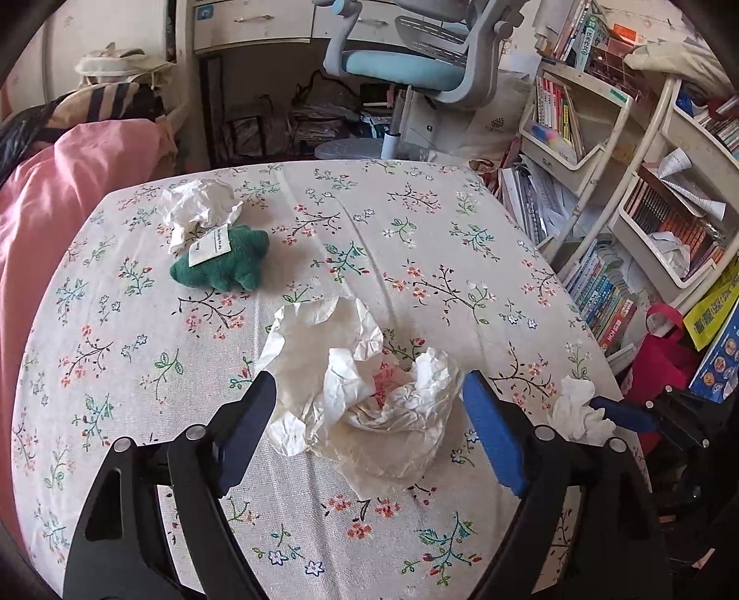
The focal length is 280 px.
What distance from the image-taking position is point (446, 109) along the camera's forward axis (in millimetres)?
782

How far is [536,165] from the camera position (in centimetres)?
69.4

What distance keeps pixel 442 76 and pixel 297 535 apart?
72.0 cm

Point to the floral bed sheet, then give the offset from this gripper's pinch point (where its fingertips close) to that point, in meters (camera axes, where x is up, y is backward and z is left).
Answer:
(416,240), offset (0.084, -0.101, -0.041)

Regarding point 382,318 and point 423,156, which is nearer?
point 382,318

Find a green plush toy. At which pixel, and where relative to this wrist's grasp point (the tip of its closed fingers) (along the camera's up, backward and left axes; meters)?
[222,270], offset (0.053, -0.031, 0.091)

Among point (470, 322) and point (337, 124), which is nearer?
point (470, 322)

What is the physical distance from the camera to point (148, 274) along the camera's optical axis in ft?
0.566

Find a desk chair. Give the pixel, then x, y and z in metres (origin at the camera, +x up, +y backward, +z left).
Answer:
[416, 60], at (0.518, -0.446, -0.105)

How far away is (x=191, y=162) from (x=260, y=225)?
937 millimetres

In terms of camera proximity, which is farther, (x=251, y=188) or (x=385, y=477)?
(x=251, y=188)

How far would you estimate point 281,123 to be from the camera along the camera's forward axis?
1.067 metres

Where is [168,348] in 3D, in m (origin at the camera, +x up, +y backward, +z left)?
(-0.030, -0.142, 0.122)

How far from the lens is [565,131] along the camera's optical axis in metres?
0.534

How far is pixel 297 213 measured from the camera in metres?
0.234

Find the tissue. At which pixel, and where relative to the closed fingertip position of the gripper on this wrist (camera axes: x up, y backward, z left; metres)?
[578,406], offset (-0.036, -0.011, -0.140)

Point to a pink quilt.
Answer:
(42, 222)

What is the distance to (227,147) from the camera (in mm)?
1014

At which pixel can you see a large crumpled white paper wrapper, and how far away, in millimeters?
(360, 393), 112 millimeters

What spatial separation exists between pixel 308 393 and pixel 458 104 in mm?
653

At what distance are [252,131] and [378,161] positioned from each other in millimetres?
1042

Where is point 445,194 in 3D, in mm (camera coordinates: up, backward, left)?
(114, -285, -84)

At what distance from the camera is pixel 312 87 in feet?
3.559
